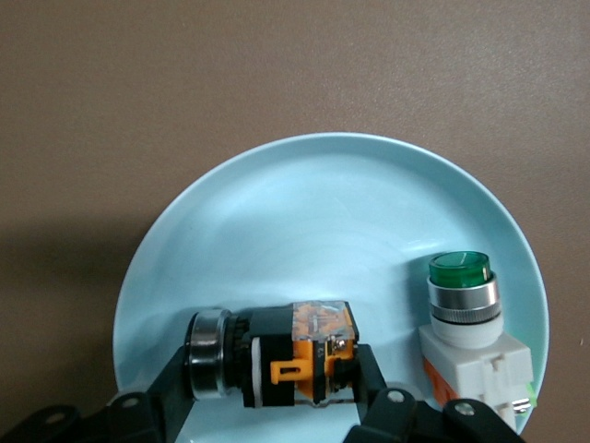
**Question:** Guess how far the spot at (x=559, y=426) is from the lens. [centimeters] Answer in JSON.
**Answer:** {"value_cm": 18.1}

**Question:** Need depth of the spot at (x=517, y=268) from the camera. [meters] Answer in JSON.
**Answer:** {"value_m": 0.153}

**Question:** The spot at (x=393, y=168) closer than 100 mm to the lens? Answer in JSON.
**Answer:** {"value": false}

